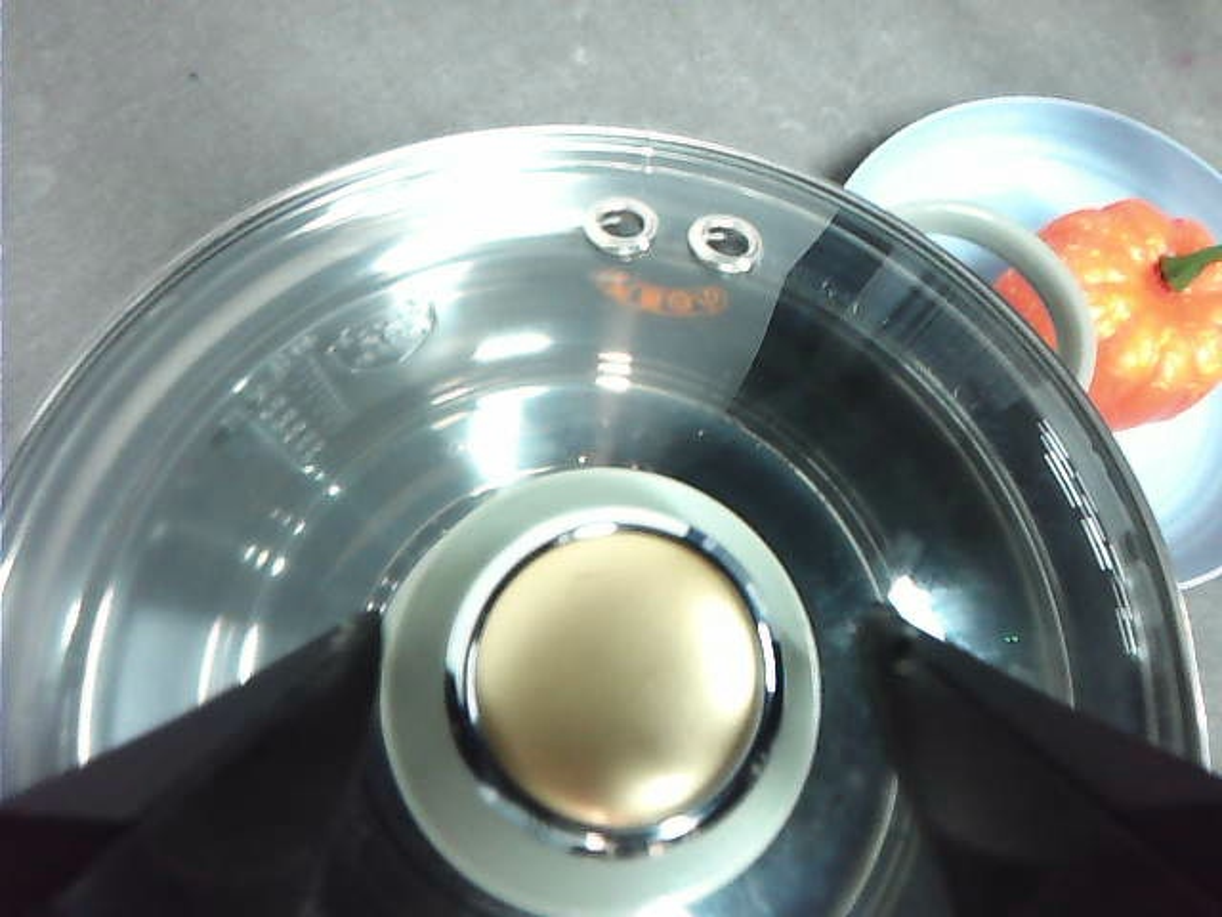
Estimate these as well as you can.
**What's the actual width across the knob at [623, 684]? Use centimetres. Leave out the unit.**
3.9

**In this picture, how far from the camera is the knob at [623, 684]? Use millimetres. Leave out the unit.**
116

